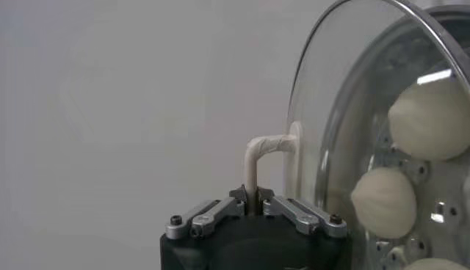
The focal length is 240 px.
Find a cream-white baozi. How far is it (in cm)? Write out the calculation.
Pixel: (382, 195)
Edge pixels: (374, 169), (396, 238)
Apparent span = √((396 − 374)² + (238 − 169)²) = 72 px
Real span ≈ 7.1 cm
Depth = focal length × real span / apparent span = 240 × 7.1 / 72 = 23.7 cm
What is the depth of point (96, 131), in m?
0.515
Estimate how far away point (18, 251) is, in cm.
48.6
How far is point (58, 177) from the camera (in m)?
0.503
